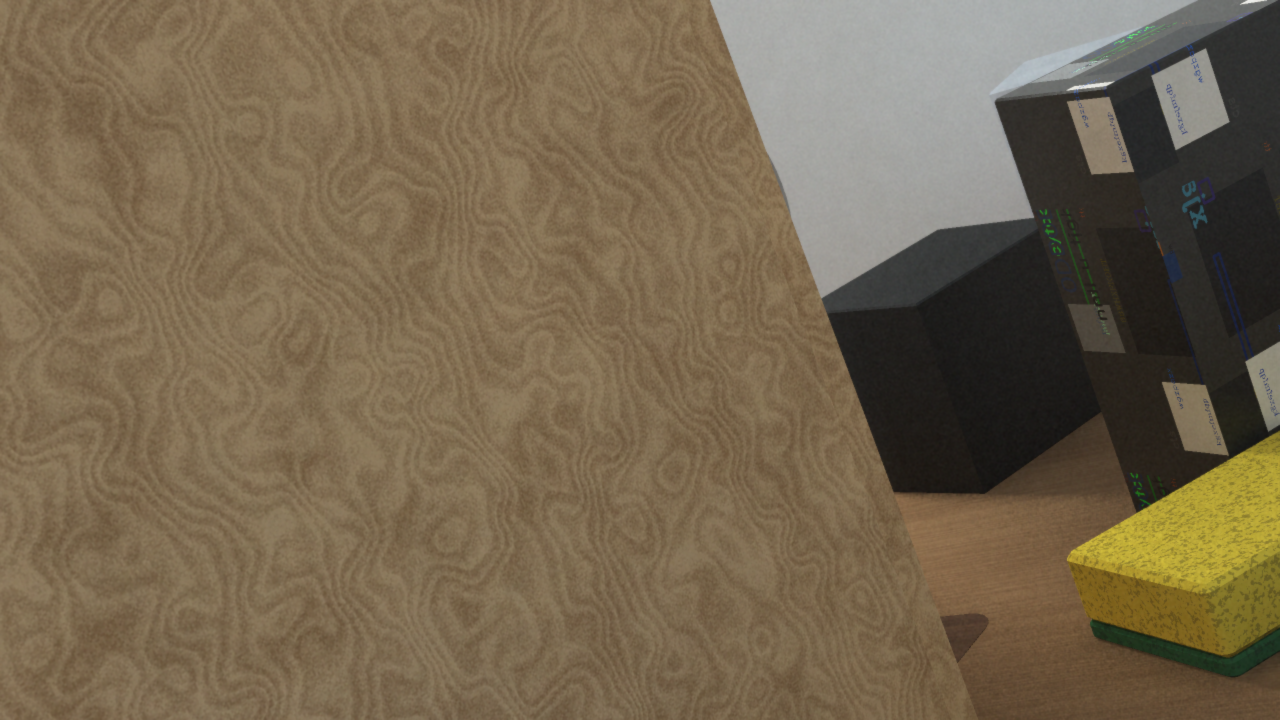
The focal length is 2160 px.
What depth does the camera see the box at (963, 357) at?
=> 83.7 centimeters
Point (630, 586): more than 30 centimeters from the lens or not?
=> yes
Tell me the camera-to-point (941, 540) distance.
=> 81.2 centimeters
